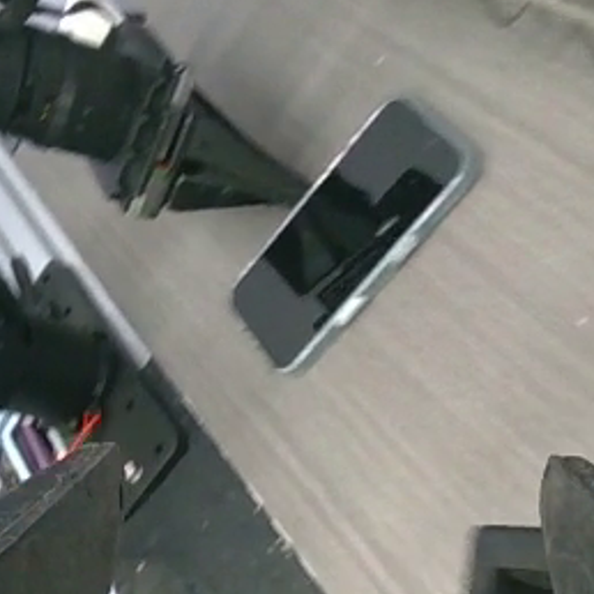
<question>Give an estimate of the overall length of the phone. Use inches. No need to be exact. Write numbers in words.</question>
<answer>six inches</answer>
